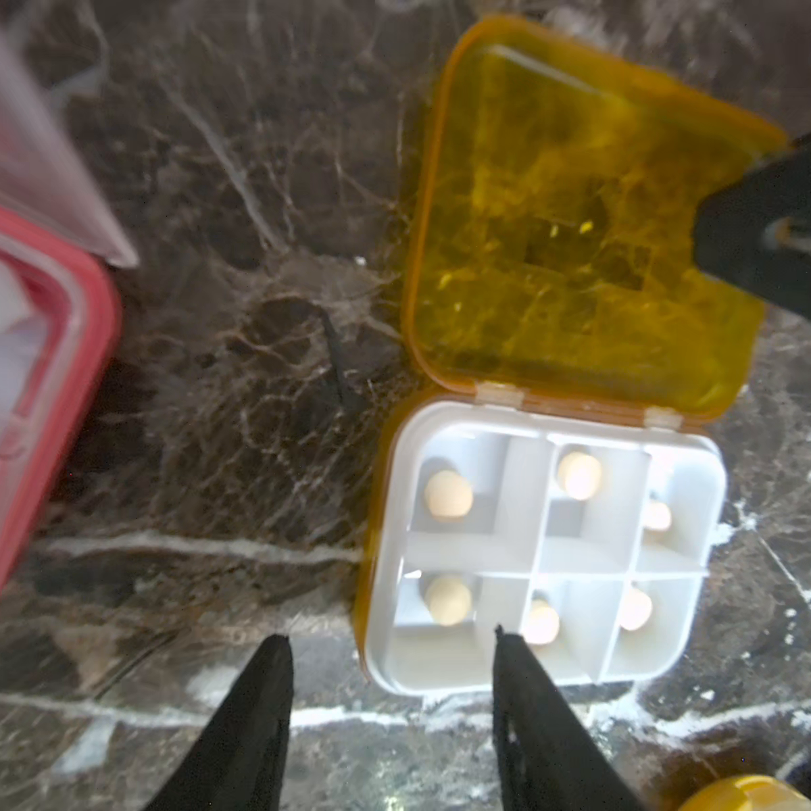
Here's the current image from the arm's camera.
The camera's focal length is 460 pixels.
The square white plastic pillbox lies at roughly 10 cm from the camera.
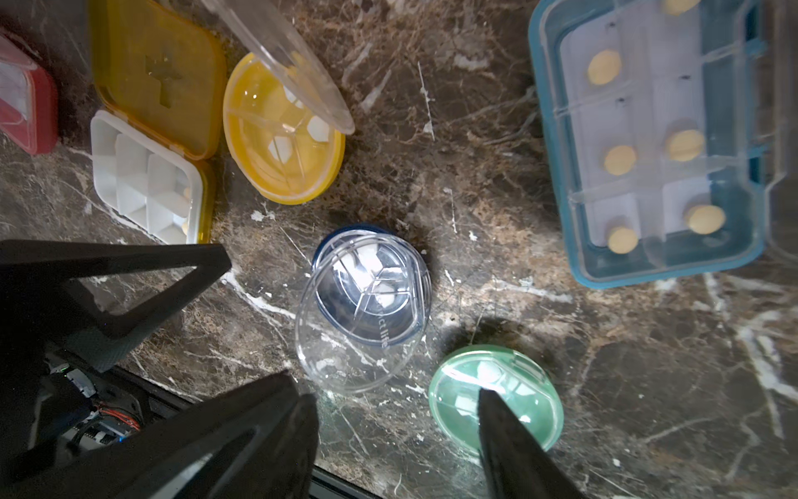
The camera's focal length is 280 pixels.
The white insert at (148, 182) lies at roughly 19 cm from the camera.
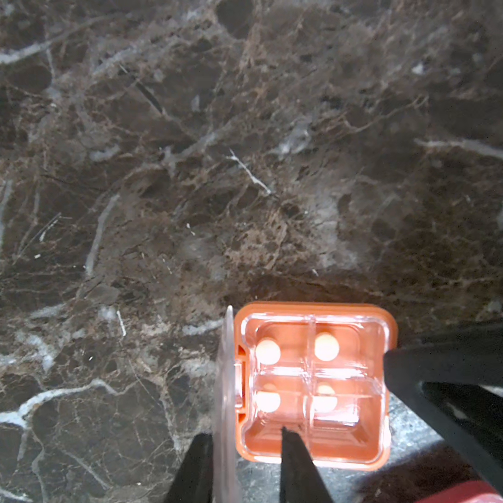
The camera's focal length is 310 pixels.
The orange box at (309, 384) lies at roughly 14 cm from the camera.
